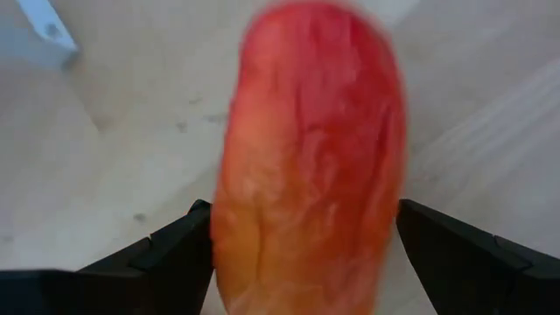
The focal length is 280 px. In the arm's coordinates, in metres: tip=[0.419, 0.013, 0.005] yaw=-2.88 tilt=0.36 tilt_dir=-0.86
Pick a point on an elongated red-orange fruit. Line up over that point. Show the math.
Elongated red-orange fruit: at (304, 213)
Going straight down, the gripper lands at: (308, 209)
Offset right in the image ≈ 0.003 m
Offset up in the image ≈ 0.007 m
Image right, in the arm's axes = (cos(yaw), sin(yaw)) = (cos(-2.88), sin(-2.88)) = (-0.966, -0.259)
Image up, in the arm's axes = (-sin(yaw), cos(yaw)) = (0.259, -0.966)
Move = offset right * image right + offset up * image up = 0.003 * (-0.966, -0.259) + 0.007 * (0.259, -0.966) = (-0.001, -0.008) m
Goal = tip + move = (0.419, 0.013) + (-0.001, -0.008) = (0.418, 0.005) m
Length of the move = sqrt((-0.001)^2 + (-0.008)^2) = 0.008 m
Lined up before the move (within 0.02 m)? 0.008 < 0.02, so yes
